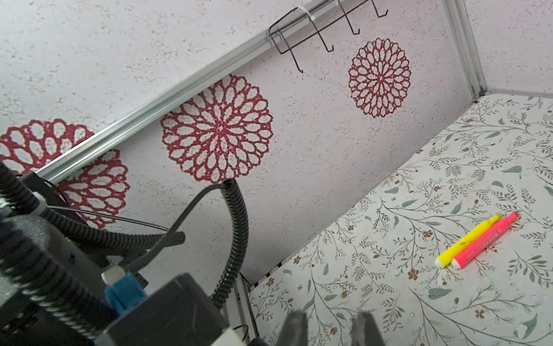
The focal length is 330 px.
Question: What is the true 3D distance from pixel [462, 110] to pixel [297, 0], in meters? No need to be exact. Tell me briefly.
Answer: Pixel [462, 110] and pixel [297, 0] are 0.52 m apart.

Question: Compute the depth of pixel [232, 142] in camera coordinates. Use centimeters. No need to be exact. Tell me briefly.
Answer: Looking through the camera, pixel [232, 142] is about 67 cm away.

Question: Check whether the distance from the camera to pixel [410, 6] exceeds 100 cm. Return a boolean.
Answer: false

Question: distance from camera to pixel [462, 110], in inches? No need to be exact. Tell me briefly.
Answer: From where the picture was taken, pixel [462, 110] is about 31 in away.

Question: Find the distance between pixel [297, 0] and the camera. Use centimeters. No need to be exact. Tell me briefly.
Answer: Along the camera's viewing axis, pixel [297, 0] is 63 cm out.

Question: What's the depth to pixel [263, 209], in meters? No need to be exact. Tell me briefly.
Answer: Pixel [263, 209] is at a depth of 0.73 m.

